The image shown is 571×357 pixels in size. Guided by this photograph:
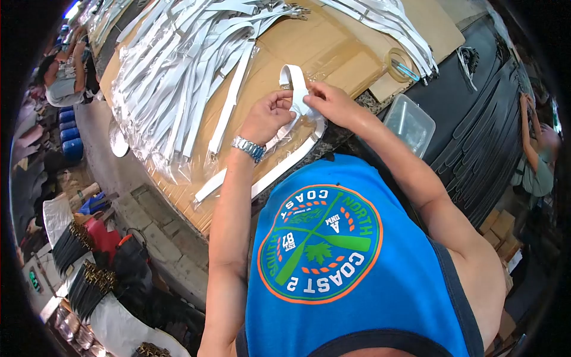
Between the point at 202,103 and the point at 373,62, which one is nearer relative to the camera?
the point at 373,62

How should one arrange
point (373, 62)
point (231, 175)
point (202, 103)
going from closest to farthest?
point (231, 175), point (373, 62), point (202, 103)

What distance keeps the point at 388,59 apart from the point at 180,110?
0.59 m

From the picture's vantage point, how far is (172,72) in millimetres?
331

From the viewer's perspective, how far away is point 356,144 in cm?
48.1

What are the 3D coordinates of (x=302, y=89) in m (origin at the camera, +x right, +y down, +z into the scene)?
(0.026, -0.194, 0.327)

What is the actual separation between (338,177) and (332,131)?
0.20 meters

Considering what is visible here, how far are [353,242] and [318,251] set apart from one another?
4.6cm

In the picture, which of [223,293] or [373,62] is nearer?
[223,293]

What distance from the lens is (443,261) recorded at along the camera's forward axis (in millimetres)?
129

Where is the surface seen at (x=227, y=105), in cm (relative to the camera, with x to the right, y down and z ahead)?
(-16.2, -21.4, 42.9)

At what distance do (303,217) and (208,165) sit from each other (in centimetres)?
35.1

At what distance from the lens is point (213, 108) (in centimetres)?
43.6

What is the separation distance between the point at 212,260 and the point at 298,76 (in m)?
0.40

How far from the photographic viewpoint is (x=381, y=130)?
0.917 ft

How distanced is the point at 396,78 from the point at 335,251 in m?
0.46

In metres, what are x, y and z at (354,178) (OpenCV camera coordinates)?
(0.117, -0.016, 0.311)

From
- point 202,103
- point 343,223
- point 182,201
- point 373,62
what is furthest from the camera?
point 182,201

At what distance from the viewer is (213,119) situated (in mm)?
449

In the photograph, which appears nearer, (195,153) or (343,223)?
(343,223)

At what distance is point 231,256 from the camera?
0.30 meters

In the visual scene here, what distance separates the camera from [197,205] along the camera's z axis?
20.50 inches

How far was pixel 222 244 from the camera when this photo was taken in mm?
301
